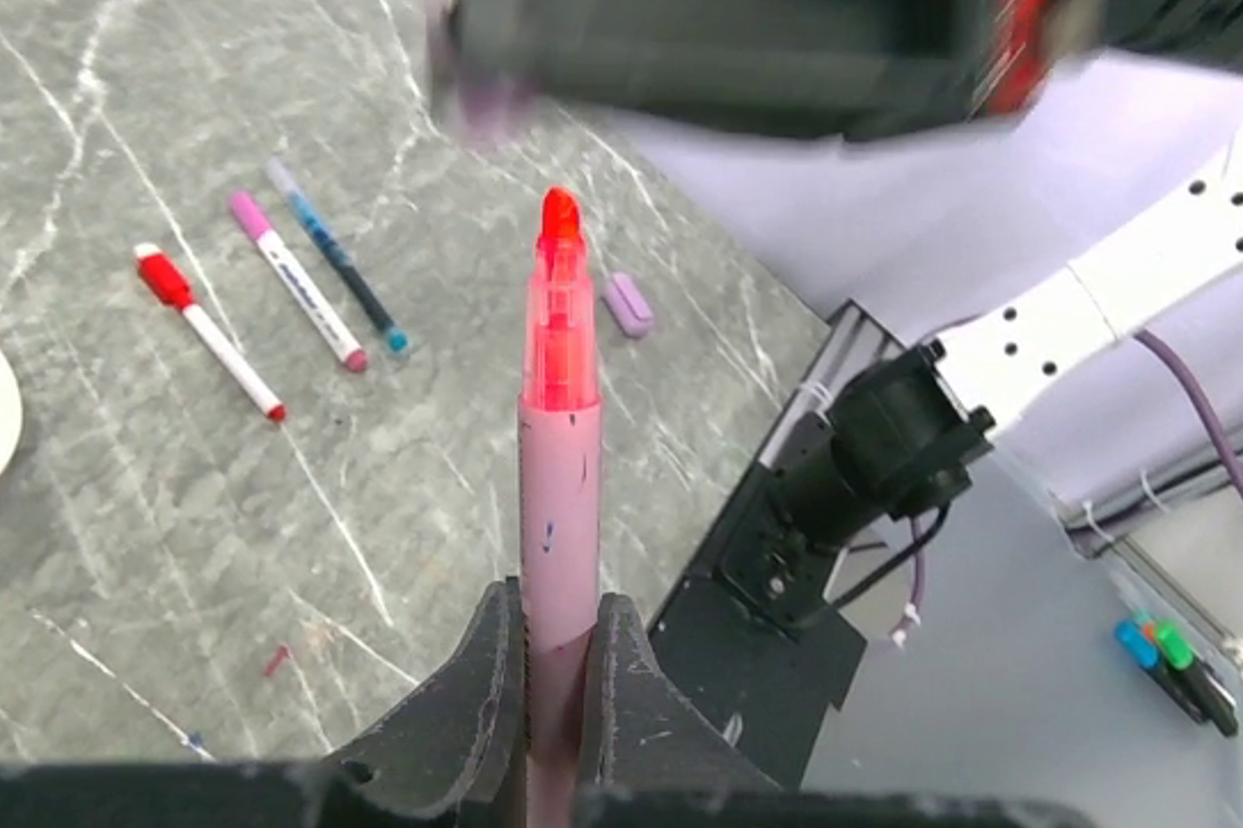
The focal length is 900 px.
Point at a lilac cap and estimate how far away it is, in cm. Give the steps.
Pixel: (630, 303)
Edges: (607, 275), (646, 334)
Size in the image = √((646 − 607)² + (334 − 275)²) = 71 px
True size ≈ 5.1 cm
Distance from the camera = focal length × true size ÷ size in the image = 900 × 5.1 ÷ 71 = 64.6 cm
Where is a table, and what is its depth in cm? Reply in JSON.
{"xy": [113, 579], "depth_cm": 36.4}
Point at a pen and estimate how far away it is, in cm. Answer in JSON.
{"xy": [561, 431], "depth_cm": 11.2}
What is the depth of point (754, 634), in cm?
53.3
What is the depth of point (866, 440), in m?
0.509
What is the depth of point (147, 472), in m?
0.394
